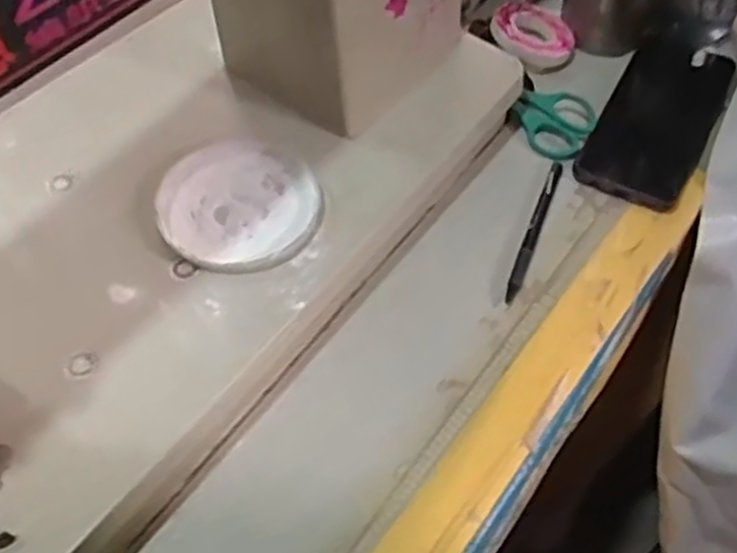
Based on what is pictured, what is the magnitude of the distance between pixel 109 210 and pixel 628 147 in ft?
1.706

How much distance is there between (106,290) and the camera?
0.460 meters

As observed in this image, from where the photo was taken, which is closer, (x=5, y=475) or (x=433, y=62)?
(x=5, y=475)

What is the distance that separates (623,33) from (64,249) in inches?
17.57

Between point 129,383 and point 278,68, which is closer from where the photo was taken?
point 129,383

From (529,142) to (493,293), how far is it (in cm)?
13.6

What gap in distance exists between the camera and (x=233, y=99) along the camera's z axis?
53.5 cm

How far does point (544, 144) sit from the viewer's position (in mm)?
584

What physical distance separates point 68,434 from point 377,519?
0.536 ft

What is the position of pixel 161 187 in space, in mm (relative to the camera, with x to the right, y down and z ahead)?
(-121, -52, 493)

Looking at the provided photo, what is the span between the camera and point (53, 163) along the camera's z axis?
513mm

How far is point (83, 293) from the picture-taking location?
1.508 ft

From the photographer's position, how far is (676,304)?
58.1 cm

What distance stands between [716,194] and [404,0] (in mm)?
259

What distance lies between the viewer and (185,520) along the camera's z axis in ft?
1.445

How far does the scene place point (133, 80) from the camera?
54.7 cm

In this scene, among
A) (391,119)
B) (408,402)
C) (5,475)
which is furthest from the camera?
(391,119)

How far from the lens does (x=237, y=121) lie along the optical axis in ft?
1.710

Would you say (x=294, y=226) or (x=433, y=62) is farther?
(x=433, y=62)

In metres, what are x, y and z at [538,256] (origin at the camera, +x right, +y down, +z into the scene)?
(0.114, -0.013, 0.524)

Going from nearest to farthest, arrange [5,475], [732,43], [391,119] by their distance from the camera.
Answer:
[5,475], [391,119], [732,43]

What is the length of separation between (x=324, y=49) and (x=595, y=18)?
0.271 metres

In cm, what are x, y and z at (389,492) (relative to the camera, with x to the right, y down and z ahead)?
(1.3, 12.1, 44.5)
